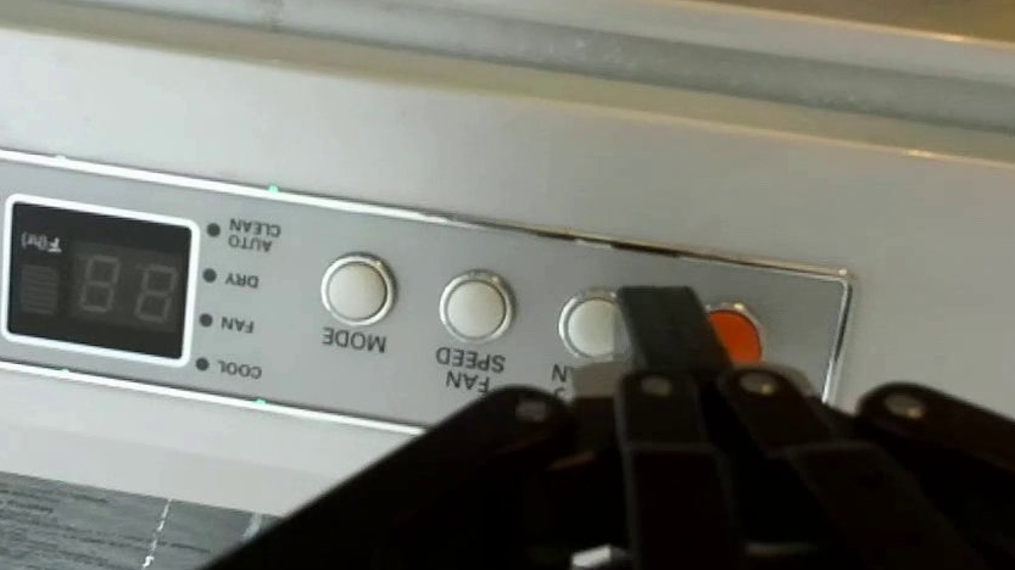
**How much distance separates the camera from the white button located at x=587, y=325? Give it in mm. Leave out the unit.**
190

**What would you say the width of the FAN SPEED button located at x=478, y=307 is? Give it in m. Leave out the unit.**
0.016

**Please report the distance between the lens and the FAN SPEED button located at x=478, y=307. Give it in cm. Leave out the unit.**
19.0

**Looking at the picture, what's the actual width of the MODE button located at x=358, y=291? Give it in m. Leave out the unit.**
0.016

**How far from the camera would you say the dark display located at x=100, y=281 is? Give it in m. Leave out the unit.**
0.195

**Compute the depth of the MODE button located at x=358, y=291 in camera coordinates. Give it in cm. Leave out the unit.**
19.1

